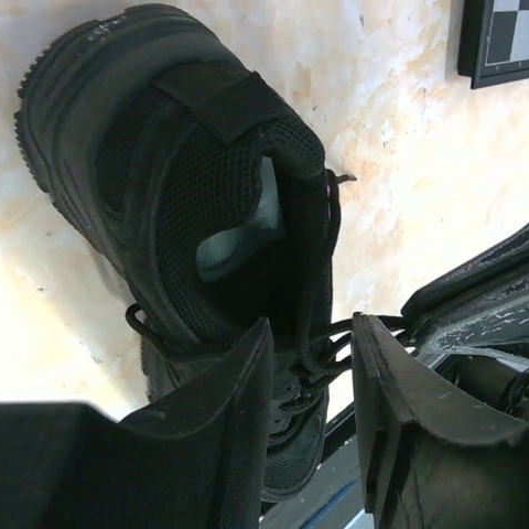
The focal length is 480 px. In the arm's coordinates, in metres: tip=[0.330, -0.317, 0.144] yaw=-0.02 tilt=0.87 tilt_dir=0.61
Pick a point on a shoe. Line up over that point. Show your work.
Shoe: at (172, 153)
Spot straight below the gripper: (199, 261)
Error right in the picture ≈ -0.028 m
Error up in the picture ≈ 0.053 m
Picture right, in the arm's axes = (cos(yaw), sin(yaw)) = (cos(-0.02), sin(-0.02)) = (1.000, -0.020)
Picture up, in the arm's axes = (-sin(yaw), cos(yaw)) = (0.020, 1.000)
Move = error right × picture right + error up × picture up = -0.028 × (1.000, -0.020) + 0.053 × (0.020, 1.000) = (-0.027, 0.054) m
Goal = tip + move = (0.330, -0.317) + (-0.027, 0.054) = (0.303, -0.263) m
Distance to move = √((-0.027)² + 0.054²) = 0.060 m
Already lined up (within 0.02 m)? 0.060 ≥ 0.02, so no
